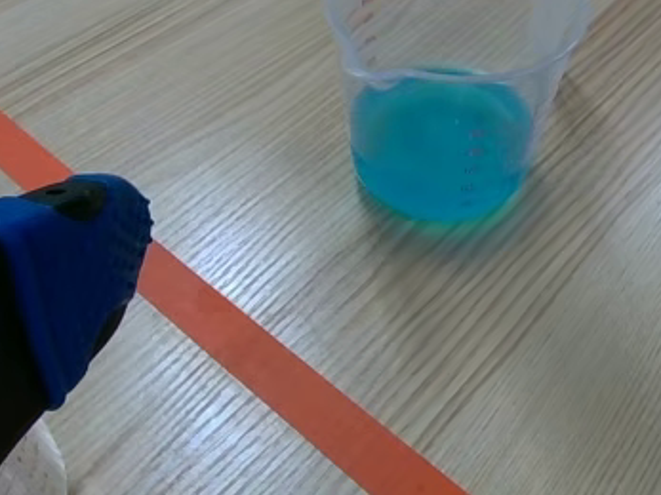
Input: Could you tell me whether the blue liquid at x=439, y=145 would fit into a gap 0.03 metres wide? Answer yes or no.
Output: no
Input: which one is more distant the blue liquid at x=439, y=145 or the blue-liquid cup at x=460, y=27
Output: The blue-liquid cup is the farther one.
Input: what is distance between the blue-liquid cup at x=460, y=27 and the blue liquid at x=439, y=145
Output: Around 7.1 centimetres, point to point.
